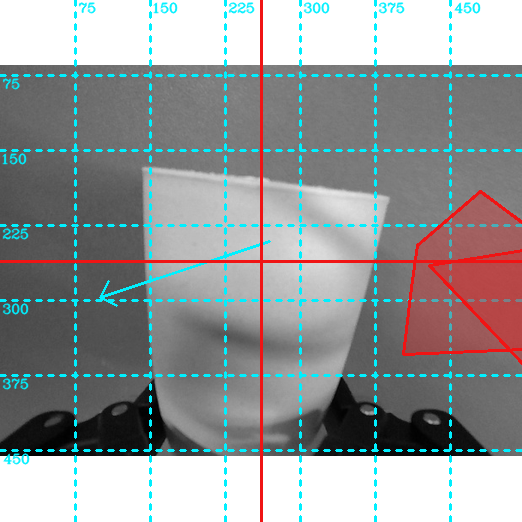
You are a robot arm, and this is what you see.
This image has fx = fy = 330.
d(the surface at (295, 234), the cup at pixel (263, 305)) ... 0.021 m
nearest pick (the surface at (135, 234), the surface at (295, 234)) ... the surface at (295, 234)
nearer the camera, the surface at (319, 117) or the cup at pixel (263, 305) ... the cup at pixel (263, 305)
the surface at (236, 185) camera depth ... 0.072 m
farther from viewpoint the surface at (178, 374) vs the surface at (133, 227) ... the surface at (133, 227)
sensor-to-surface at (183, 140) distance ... 0.174 m
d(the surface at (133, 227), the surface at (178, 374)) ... 0.108 m
